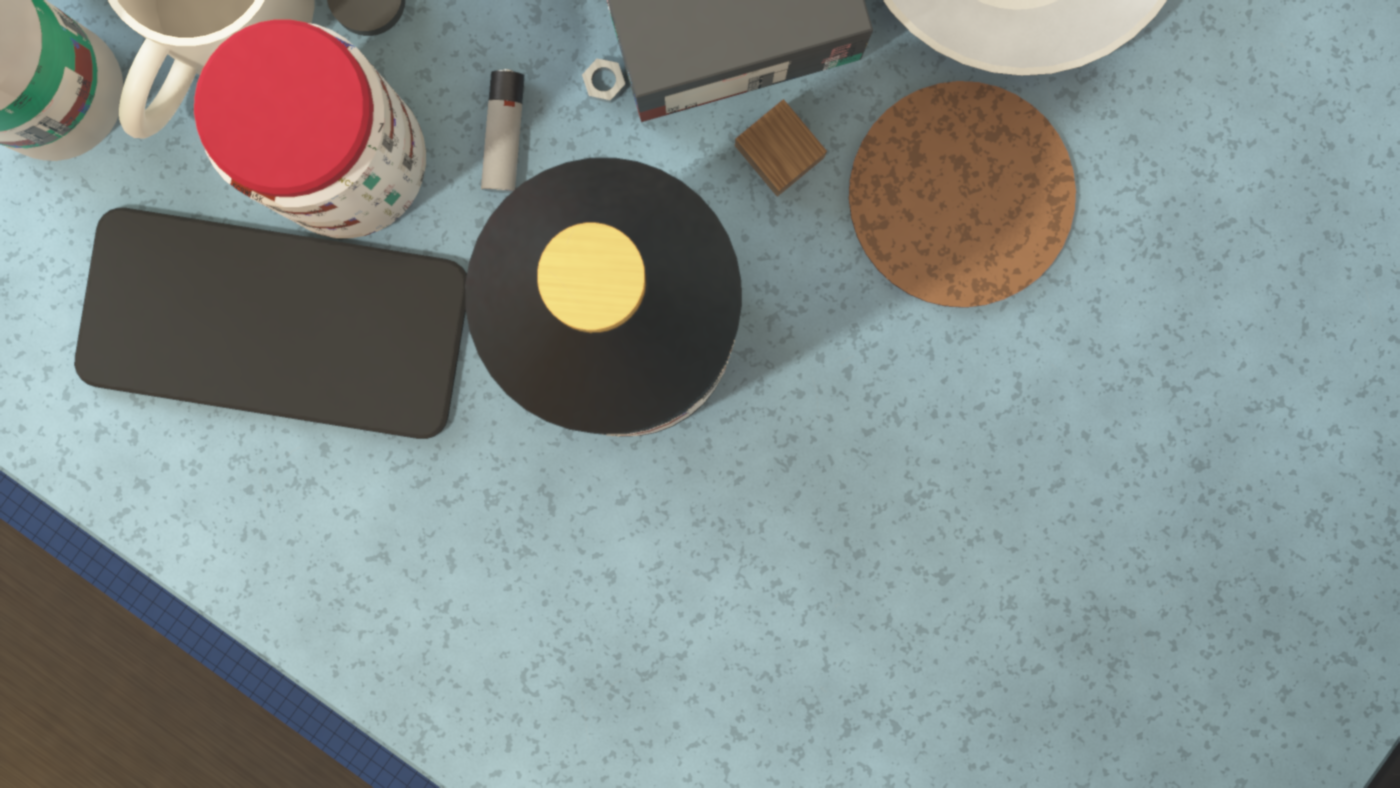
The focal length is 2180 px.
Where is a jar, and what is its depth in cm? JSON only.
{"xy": [309, 128], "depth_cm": 77.9}
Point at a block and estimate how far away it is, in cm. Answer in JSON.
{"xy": [780, 147], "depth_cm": 90.4}
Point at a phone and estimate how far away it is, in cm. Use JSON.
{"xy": [271, 323], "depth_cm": 91.6}
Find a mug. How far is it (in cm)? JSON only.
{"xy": [184, 50], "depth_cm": 85.4}
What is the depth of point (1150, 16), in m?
0.90
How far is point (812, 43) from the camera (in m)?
0.86
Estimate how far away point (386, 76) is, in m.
0.93
